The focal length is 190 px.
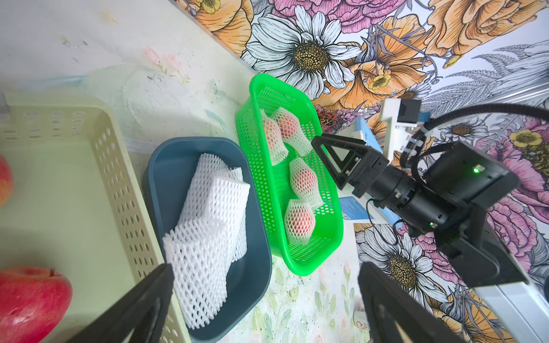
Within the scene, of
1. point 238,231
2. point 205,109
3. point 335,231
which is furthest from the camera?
point 335,231

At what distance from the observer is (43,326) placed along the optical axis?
0.152 metres

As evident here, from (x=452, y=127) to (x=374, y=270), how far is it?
94.2 centimetres

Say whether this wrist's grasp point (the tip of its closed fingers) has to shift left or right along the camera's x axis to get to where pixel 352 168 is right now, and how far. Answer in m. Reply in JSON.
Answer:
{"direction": "right", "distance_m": 0.123}

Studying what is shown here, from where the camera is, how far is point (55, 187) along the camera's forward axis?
208 mm

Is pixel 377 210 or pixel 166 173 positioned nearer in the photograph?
pixel 166 173

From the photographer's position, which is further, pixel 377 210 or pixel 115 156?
pixel 377 210

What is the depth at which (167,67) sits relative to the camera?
1.144 ft

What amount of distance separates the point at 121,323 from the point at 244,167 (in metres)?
0.285

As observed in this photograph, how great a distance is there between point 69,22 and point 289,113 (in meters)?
0.401

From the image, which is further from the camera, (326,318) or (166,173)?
(326,318)

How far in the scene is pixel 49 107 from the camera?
164 mm

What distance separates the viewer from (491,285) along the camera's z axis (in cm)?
23.4

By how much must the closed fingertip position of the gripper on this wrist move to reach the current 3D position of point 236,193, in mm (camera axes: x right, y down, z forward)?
(-45, -15, 170)

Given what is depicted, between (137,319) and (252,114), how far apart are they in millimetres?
340

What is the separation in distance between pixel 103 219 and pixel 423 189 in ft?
1.365

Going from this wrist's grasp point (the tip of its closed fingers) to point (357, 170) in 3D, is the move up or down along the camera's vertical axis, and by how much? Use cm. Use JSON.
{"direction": "up", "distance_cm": 4.5}

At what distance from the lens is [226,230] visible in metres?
0.240

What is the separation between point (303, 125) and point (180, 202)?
1.285 feet

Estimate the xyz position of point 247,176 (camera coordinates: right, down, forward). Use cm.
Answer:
(-3.8, 1.7, 34.2)

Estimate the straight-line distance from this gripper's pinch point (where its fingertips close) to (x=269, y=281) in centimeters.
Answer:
24.8

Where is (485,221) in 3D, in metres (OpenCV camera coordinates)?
(0.274, 0.065, 0.242)

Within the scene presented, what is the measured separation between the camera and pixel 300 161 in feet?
1.693

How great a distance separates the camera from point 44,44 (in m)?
0.232

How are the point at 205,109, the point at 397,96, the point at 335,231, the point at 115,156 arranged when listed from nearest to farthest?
the point at 115,156 < the point at 205,109 < the point at 335,231 < the point at 397,96

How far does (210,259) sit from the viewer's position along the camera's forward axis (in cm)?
22.2

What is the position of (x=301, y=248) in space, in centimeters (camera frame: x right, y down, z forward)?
(7.2, 16.9, 42.3)
